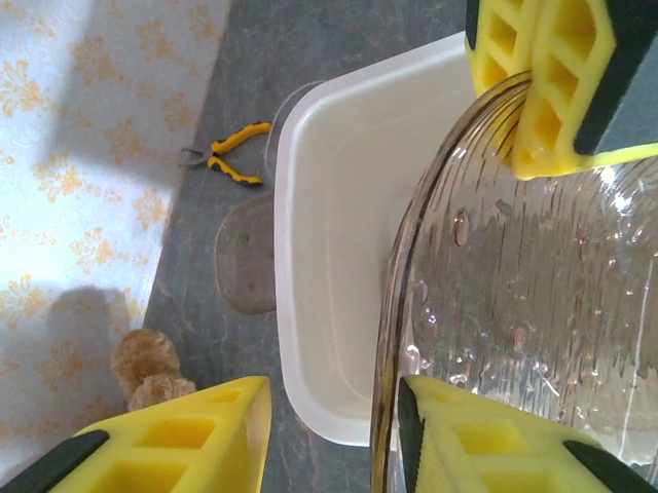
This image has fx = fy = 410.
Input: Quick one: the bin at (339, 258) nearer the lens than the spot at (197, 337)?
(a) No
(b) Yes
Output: (b) Yes
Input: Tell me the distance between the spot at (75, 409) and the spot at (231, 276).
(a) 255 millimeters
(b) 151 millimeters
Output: (a) 255 millimeters
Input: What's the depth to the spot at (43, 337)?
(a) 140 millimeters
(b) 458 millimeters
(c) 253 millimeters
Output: (b) 458 millimeters
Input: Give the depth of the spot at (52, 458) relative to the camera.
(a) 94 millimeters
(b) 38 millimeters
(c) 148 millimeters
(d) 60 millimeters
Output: (d) 60 millimeters
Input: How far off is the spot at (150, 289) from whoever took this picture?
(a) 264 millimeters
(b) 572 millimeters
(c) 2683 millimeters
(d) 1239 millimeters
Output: (b) 572 millimeters
